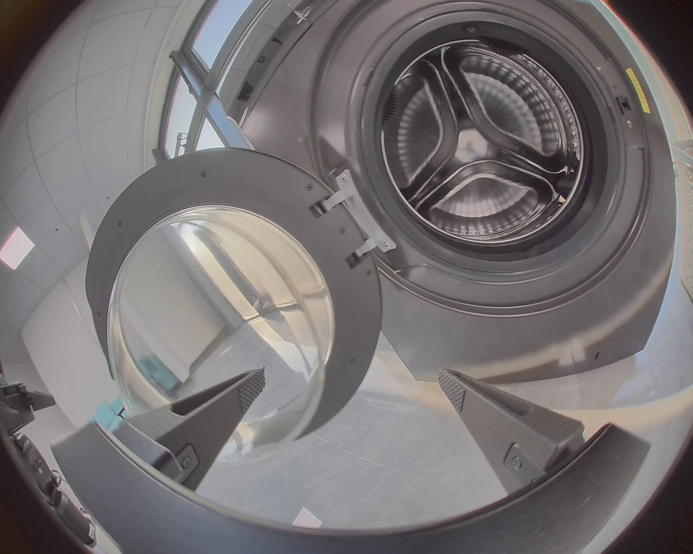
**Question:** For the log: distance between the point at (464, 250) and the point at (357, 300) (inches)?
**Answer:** Approximately 7.0 in.

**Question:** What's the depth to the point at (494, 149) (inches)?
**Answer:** Approximately 11.9 in.

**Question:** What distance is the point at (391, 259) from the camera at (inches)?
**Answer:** Approximately 11.3 in.

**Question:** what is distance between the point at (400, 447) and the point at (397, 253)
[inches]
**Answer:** Approximately 17.6 in.

